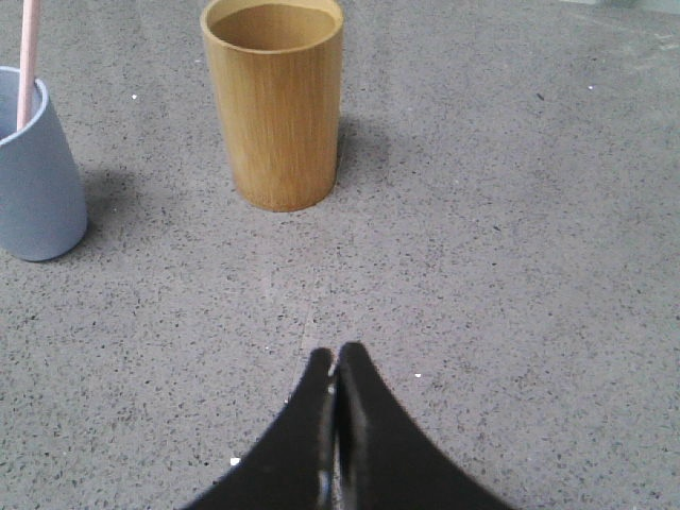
[request] Looking at this photo, what's the depth of the chopstick at pixel 29,63? Reply in plain English.
[reply] Around 29.0 cm.
[request] checking depth order, the spot at pixel 345,147 or the spot at pixel 191,308 nearer the camera? Reply in plain English.
[reply] Going with the spot at pixel 191,308.
[request] Which would the camera see as farther away: the spot at pixel 515,113 or the spot at pixel 312,421? Reply in plain English.
[reply] The spot at pixel 515,113 is the more distant one.
[request] How far is the spot at pixel 154,66 from where the picture was taken? Reply in plain English.
[reply] Somewhere near 49.1 cm.
[request] What's the depth to the spot at pixel 349,368? Reply in plain English.
[reply] Roughly 10.0 cm.
[request] the depth at the spot at pixel 438,306? Reply in plain English.
[reply] It's about 33.8 cm away.
